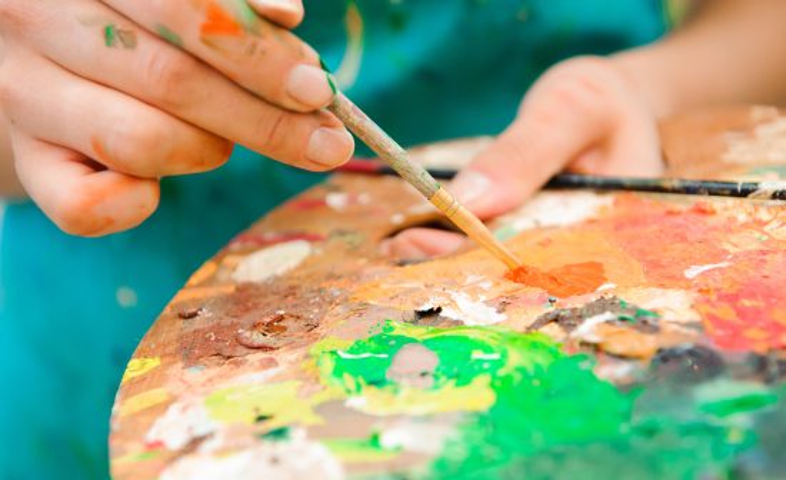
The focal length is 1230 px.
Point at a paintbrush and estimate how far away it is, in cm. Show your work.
Position in the image: (418, 177)
Edges: (333, 99), (518, 266)
Size in the image = √((518 - 333)² + (266 - 99)²) = 249 px
True size ≈ 8.5 cm
Depth = focal length · true size / size in the image = 1230 · 8.5 / 249 = 42.0 cm
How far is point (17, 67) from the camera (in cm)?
41.9
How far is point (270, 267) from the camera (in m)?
0.458
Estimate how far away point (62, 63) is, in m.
0.408
